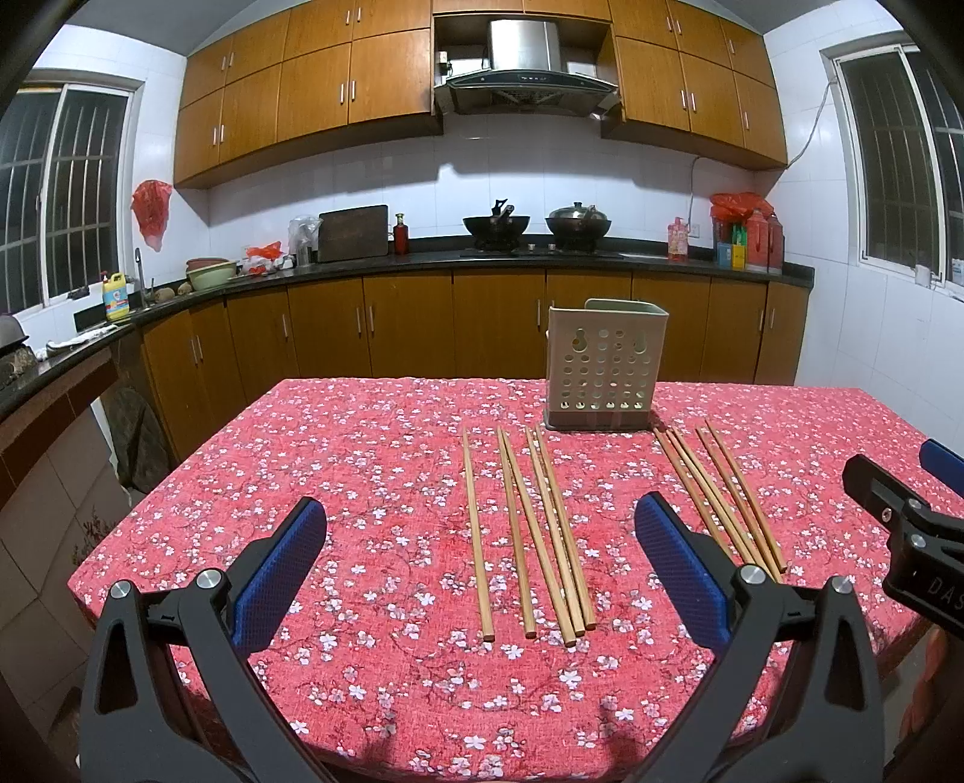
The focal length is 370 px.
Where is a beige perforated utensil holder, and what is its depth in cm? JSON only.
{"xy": [605, 364], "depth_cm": 39.7}
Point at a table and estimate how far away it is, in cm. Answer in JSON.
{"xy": [361, 458], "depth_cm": 38.2}
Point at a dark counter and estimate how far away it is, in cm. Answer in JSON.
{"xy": [421, 264], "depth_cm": 145.1}
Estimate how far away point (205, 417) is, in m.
1.366
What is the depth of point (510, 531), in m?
0.283
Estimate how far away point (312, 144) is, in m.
1.536
